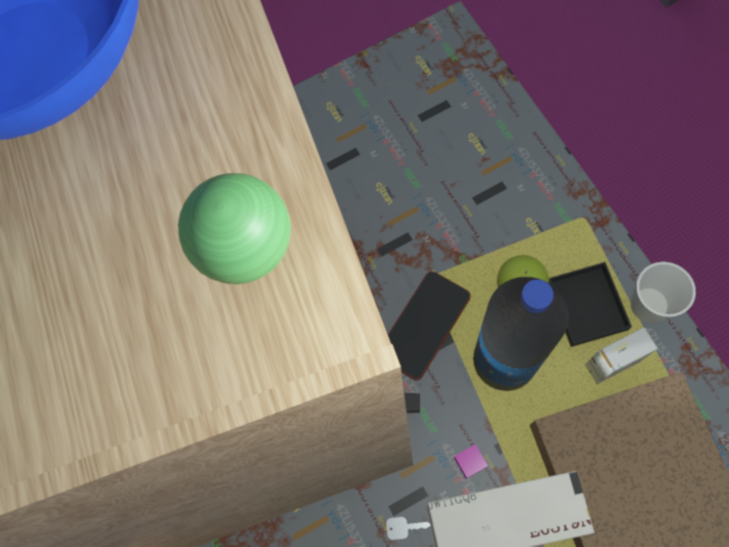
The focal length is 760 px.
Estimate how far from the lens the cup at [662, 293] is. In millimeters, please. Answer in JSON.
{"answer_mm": 1058}

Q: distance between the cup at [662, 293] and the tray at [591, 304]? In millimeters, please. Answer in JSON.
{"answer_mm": 97}

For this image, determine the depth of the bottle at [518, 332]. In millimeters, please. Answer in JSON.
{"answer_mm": 797}

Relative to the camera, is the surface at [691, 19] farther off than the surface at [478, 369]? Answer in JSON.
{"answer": true}

